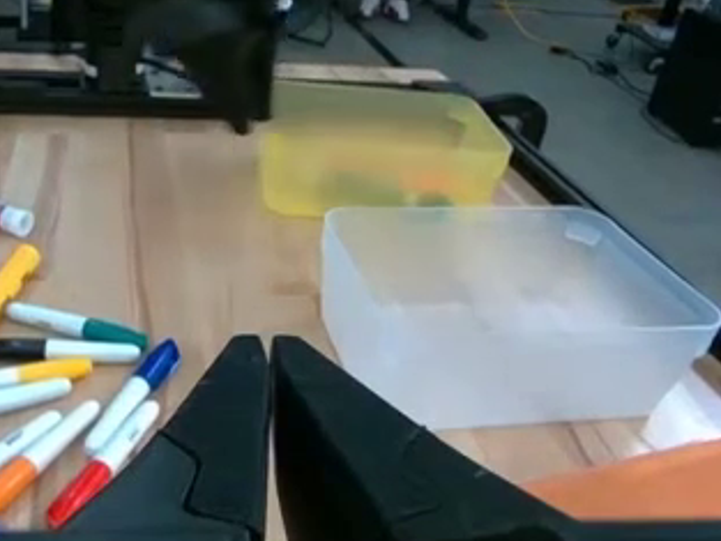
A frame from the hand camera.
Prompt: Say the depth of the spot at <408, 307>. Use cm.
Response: 50.1 cm.

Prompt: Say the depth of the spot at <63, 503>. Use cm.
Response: 30.5 cm.

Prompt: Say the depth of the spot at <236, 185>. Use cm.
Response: 60.3 cm.

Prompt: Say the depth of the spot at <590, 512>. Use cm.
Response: 31.8 cm.

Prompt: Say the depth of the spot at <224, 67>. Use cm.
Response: 45.7 cm.

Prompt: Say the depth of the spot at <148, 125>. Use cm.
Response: 67.6 cm.

